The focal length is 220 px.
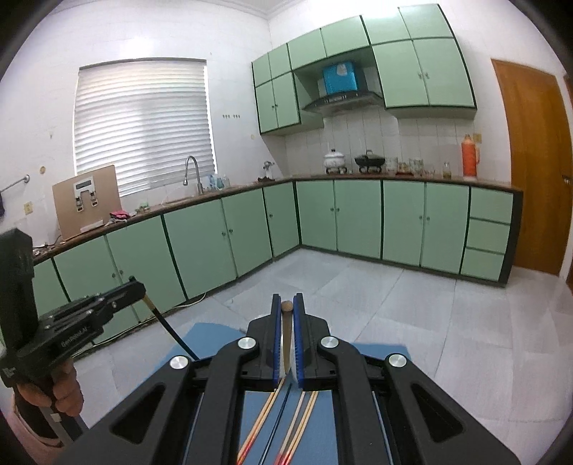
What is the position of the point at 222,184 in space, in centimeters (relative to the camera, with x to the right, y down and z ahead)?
(-64.9, -59.6, 212.6)

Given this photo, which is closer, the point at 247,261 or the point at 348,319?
the point at 348,319

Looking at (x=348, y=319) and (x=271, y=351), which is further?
(x=348, y=319)

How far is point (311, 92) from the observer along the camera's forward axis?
2.048m

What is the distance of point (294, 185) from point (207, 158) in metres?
0.946

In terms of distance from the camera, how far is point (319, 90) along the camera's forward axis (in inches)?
83.67

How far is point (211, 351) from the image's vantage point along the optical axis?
18.99 inches

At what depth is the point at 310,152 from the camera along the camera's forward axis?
2557 mm

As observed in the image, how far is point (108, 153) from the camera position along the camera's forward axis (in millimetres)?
1281

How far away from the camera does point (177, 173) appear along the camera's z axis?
180.4 cm

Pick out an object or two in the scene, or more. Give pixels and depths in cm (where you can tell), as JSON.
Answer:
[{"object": "mat", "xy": [211, 332], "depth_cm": 55.3}, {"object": "dark chopstick", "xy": [172, 332]}, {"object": "tan chopstick", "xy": [286, 329]}]

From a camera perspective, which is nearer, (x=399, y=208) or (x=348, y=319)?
(x=348, y=319)

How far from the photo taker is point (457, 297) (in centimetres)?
117.5

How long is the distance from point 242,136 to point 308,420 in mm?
2544

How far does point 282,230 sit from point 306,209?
1.089 feet

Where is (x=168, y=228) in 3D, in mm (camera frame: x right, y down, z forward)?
(-808, -99, 1352)

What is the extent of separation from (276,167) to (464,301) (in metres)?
2.482

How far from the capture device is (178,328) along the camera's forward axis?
1.288 metres
